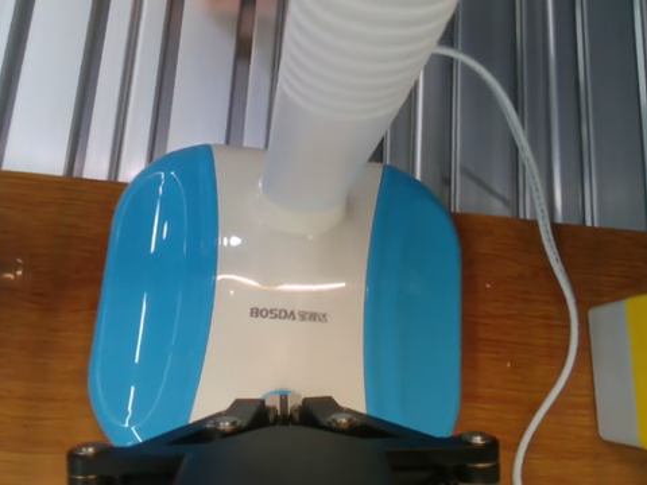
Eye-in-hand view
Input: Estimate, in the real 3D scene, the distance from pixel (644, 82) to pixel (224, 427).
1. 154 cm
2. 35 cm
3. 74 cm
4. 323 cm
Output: 2. 35 cm
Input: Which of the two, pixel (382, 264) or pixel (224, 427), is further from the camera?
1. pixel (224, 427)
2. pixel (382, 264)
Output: 2. pixel (382, 264)
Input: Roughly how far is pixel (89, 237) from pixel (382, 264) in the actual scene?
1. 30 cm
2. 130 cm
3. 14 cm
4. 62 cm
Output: 3. 14 cm
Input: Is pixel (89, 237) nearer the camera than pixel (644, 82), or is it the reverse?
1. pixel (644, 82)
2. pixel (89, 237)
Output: 2. pixel (89, 237)
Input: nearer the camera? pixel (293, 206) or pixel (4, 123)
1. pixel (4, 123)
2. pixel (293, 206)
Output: 2. pixel (293, 206)
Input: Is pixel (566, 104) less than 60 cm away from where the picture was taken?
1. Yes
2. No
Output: 1. Yes
